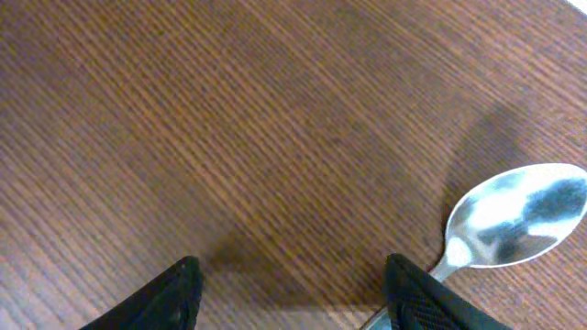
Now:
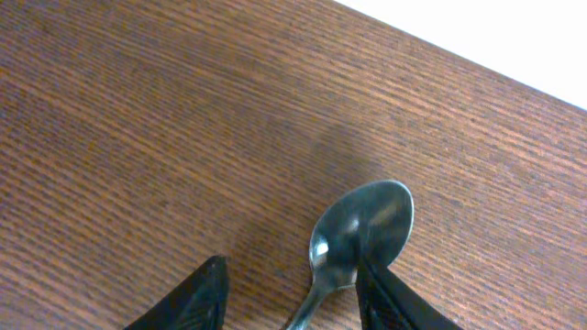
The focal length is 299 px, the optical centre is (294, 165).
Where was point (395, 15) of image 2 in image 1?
out of view
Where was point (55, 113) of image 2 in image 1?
[258, 29]
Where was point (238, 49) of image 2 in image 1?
[443, 17]
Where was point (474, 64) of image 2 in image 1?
out of view
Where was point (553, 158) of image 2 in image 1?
out of view
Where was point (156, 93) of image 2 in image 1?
[353, 37]
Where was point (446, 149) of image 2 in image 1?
out of view
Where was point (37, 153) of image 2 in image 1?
[234, 60]
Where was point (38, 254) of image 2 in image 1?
[215, 150]
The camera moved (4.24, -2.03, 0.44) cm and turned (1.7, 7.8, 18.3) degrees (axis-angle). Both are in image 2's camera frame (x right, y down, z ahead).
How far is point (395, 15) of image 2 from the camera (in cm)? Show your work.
Same point in image 1: out of view, so can't triangulate
Estimated depth ≈ 11.7 cm
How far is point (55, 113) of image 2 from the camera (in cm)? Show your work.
Same point in image 1: (258, 29)
Lens distortion: small
Without the rotation = (258, 29) rotated by (-1.7, -7.8, -18.3) degrees = (176, 60)
Disparity in x = 176 - 55 = 121 px
Pixels from centre = 176 - 294 = -118 px
Depth = (focal length × move right - pixels from centre × move ahead) / disparity = (299 × 4.24 - (-118) × 0.44) / 121 = (1267.76 - (-51.92)) / 121 = 1319.68 / 121 = 10.9 cm
